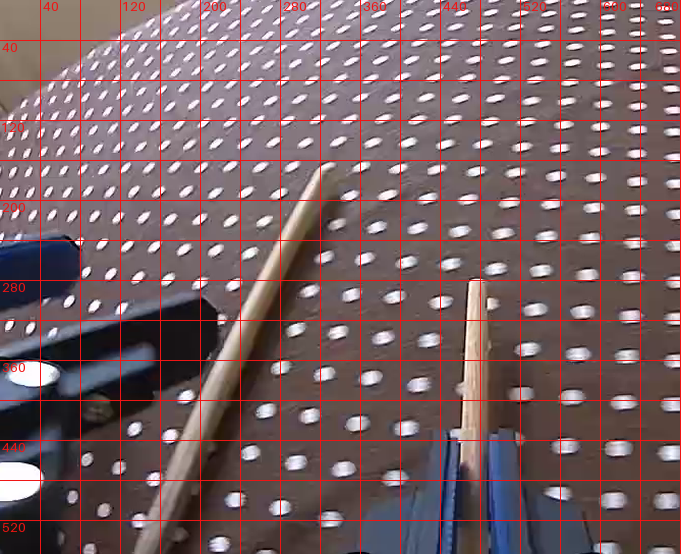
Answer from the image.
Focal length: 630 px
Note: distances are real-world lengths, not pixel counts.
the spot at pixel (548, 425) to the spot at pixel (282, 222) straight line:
4 inches
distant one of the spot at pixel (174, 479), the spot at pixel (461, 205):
The spot at pixel (461, 205)
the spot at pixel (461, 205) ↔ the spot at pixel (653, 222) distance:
2 inches
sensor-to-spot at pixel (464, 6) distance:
10 inches
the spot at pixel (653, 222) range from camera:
6 inches
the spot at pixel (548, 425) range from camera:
5 inches
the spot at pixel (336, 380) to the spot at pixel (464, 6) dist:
7 inches
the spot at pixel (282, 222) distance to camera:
8 inches
